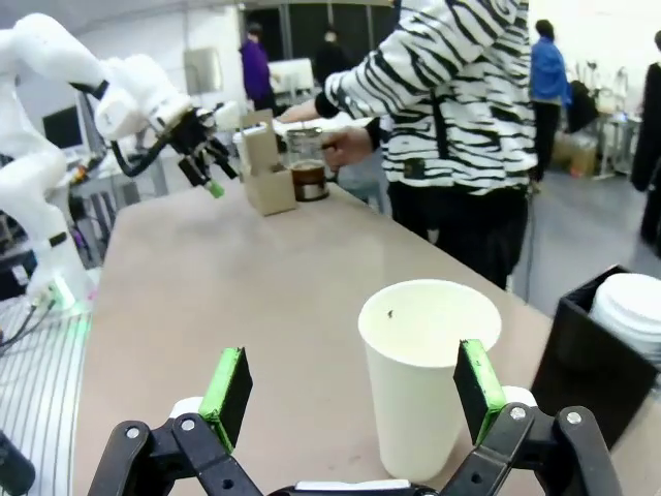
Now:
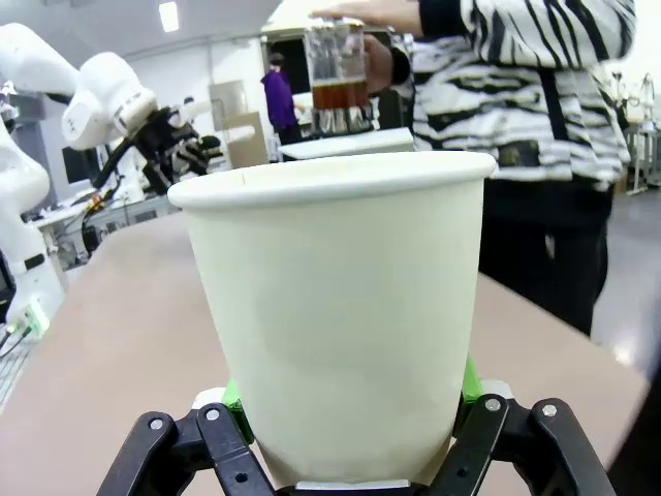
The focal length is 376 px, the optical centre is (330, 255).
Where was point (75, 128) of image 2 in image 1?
[111, 122]
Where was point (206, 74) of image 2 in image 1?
[181, 41]
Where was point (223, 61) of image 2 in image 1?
[199, 27]
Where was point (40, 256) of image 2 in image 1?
[63, 234]
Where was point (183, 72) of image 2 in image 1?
[159, 38]
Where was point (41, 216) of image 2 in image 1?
hidden
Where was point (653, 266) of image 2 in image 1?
[611, 249]
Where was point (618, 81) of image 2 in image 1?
[592, 70]
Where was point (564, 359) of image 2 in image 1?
[512, 322]
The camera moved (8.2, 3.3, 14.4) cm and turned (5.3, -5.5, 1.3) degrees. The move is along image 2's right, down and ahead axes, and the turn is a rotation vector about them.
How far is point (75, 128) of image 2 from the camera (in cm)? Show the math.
Same point in image 1: (111, 122)
Lens distortion: too large to triangulate
Depth by eye ≈ 52.9 cm
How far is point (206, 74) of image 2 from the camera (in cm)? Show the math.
Same point in image 1: (181, 41)
Lens distortion: too large to triangulate
Depth by eye ≈ 568.6 cm
